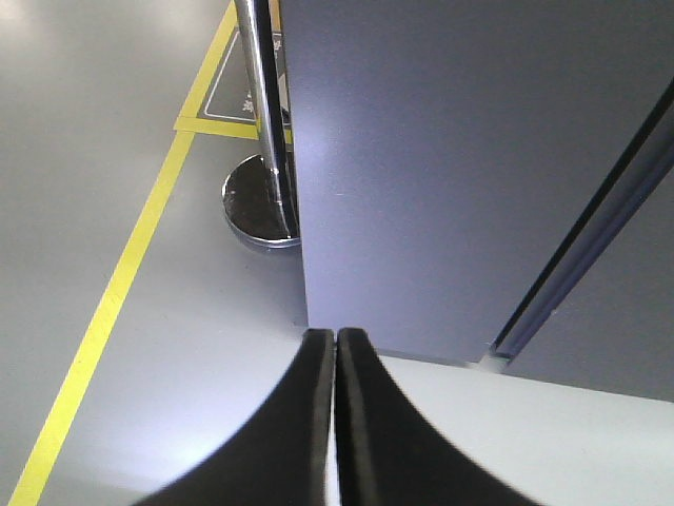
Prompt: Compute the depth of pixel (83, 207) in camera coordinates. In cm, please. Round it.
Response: ~142 cm

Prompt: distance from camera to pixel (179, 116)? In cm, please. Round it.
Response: ~159 cm

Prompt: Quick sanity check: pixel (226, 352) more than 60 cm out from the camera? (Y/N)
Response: Y

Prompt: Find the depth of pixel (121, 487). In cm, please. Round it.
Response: ~102 cm

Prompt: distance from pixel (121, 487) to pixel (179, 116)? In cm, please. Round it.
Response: ~103 cm

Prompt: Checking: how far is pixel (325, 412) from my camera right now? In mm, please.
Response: ~90 mm

